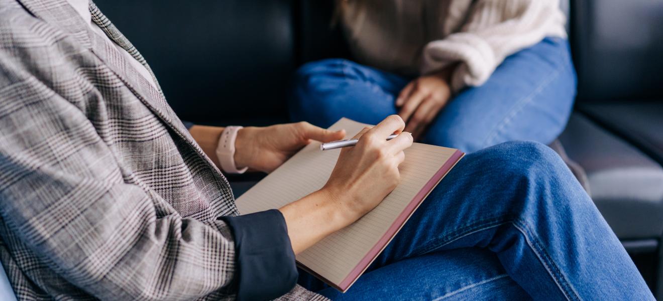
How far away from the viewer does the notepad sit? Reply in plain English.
Estimated at 657 mm.

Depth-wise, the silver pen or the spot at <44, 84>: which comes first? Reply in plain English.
Closer: the spot at <44, 84>

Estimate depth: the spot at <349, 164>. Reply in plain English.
Depth: 684 mm.

